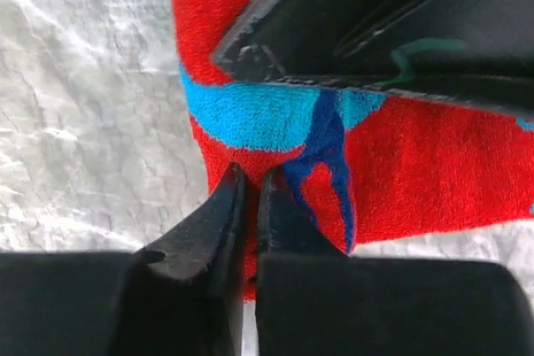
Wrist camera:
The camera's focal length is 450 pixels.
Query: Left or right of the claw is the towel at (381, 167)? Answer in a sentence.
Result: Relative to the gripper, the towel is on the right.
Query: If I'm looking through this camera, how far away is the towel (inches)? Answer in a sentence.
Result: Judging by eye, the towel is 6.5 inches from the camera.
